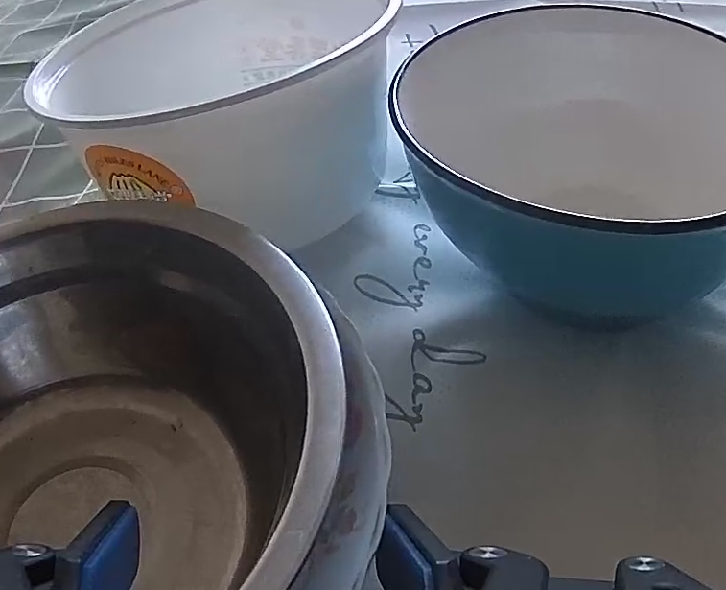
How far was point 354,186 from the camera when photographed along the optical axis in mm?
258

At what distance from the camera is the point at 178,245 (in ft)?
0.54

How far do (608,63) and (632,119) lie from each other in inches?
0.92

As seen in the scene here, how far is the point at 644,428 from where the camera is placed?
0.652 feet

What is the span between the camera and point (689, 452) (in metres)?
0.19

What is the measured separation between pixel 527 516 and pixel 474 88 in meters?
0.15

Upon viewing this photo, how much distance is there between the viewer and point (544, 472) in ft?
0.63

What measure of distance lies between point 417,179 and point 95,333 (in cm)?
10.4

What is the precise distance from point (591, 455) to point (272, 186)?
13.2cm

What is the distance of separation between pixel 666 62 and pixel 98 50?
0.768ft

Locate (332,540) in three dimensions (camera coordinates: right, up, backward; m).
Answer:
(-0.004, -0.038, -0.107)

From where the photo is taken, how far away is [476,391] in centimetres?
21.7

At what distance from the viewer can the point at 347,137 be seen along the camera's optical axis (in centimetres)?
23.9

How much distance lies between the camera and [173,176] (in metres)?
0.23

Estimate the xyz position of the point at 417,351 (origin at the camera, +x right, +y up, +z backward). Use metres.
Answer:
(0.018, -0.018, -0.231)

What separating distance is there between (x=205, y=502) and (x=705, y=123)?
20.6cm

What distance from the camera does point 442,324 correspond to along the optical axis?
238 mm

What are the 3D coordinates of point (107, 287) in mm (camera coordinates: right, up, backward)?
(-65, 2, -175)

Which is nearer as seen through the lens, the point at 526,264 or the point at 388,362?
the point at 526,264

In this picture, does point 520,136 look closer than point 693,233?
No

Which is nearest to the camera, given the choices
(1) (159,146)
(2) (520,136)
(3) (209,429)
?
(3) (209,429)

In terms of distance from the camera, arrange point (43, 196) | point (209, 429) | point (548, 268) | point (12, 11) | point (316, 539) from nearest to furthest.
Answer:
point (316, 539) → point (209, 429) → point (548, 268) → point (43, 196) → point (12, 11)

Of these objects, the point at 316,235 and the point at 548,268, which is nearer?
the point at 548,268
